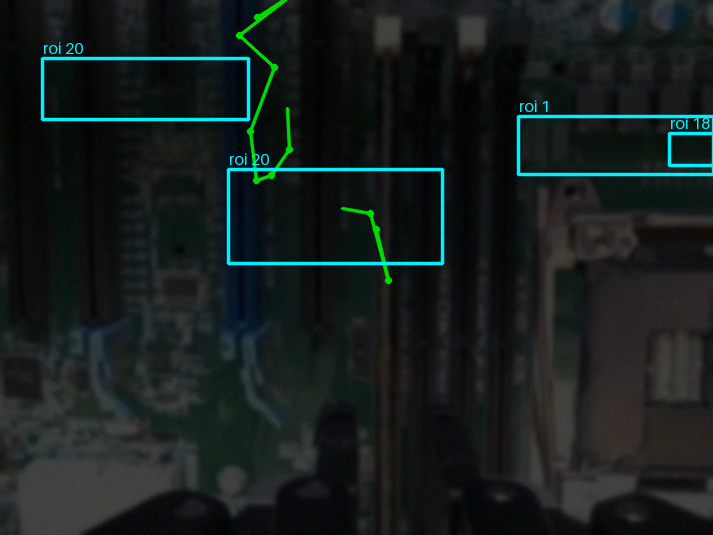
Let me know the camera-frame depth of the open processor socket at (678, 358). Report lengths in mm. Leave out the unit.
204

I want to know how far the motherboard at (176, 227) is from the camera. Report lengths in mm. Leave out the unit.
206

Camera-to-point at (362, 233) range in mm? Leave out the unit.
203

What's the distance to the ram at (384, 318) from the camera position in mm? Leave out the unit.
204

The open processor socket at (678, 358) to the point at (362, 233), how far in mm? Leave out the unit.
91

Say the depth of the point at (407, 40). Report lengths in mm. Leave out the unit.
193

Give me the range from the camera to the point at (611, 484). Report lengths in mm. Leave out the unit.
208

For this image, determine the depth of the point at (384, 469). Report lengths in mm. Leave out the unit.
210

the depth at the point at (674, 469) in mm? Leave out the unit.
207

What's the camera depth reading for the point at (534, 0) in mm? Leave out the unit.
193

